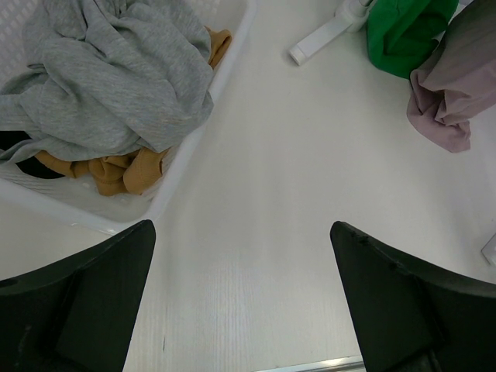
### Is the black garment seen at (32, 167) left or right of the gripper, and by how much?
Left by 23.8 cm

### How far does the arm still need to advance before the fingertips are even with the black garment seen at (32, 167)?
~14.8 cm

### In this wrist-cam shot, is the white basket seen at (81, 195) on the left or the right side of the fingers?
Left

